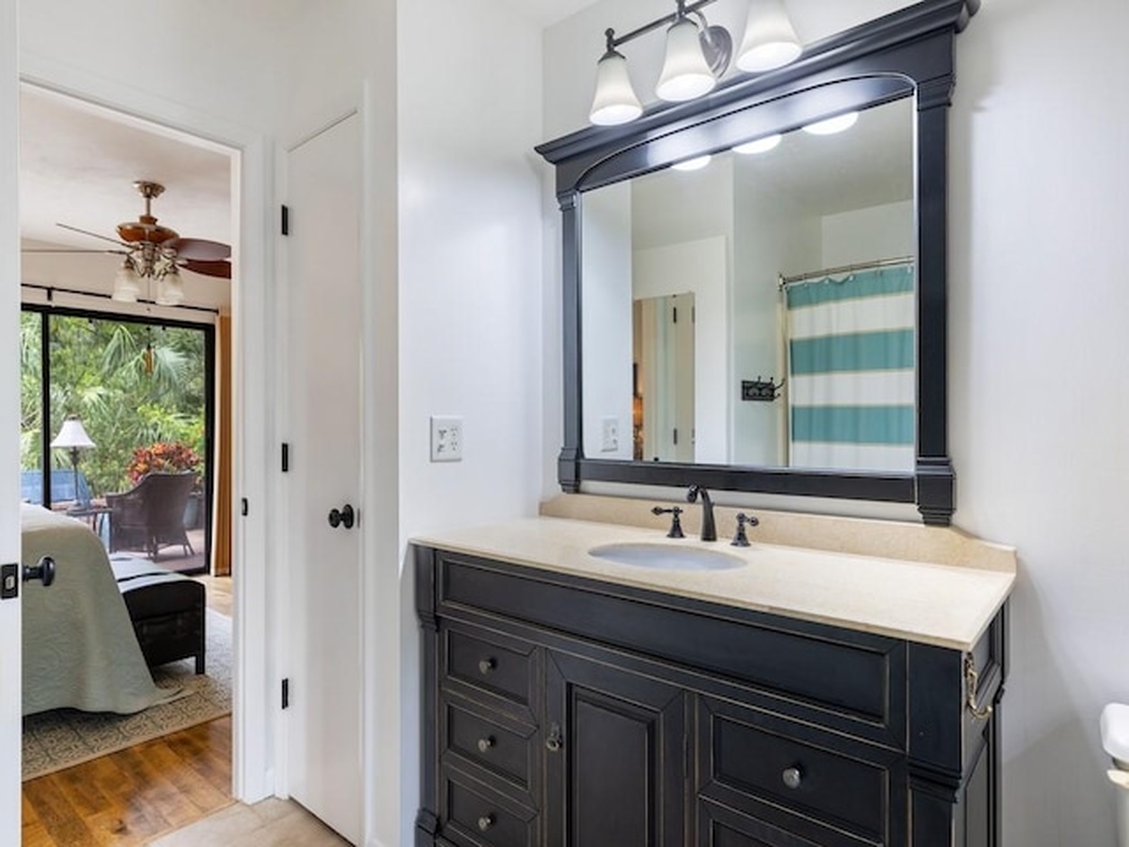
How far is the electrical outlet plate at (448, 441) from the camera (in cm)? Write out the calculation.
Endpoints: (446, 415), (446, 462)
Actual span: about 13.3 cm
Span in pixels = 462 - 415 = 47 px
Focal length: about 660 px
Distance from the camera = focal length * actual span / span in pixels = 660 * 13.3 / 47 = 186.8 cm
